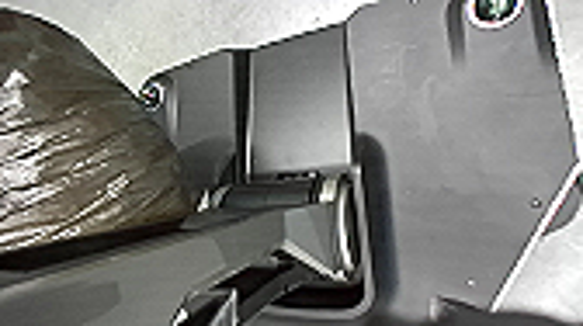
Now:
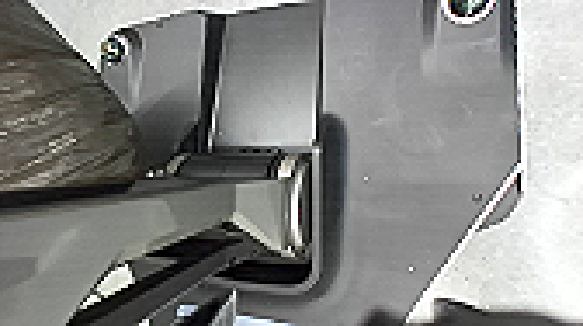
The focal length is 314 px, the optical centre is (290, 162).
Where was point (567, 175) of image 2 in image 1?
out of view
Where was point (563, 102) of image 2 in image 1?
out of view
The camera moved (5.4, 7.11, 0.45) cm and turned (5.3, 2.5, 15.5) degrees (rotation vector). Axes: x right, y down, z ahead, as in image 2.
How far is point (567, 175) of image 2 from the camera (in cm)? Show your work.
Match in image 1: out of view, so can't triangulate
Depth ≈ 54.7 cm
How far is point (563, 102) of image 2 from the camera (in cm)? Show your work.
Match in image 1: out of view, so can't triangulate
Depth ≈ 54.1 cm
